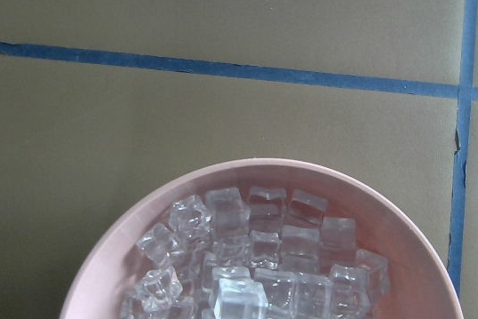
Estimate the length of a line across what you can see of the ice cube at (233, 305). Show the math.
True span ≈ 2.9 cm
Edges: (215, 304), (266, 308)
Span in the image = √((266 - 215)² + (308 - 304)²) = 51 px
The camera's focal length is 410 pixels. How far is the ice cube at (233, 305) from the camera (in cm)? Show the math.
Depth = focal length · true span / span in the image = 410 · 2.9 / 51 = 23.3 cm
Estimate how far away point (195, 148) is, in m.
0.301
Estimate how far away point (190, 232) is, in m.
0.245
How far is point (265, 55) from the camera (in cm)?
30.7
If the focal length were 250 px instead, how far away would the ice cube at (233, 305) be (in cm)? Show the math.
Depth = focal length · true span / span in the image = 250 · 2.9 / 51 = 14.2 cm
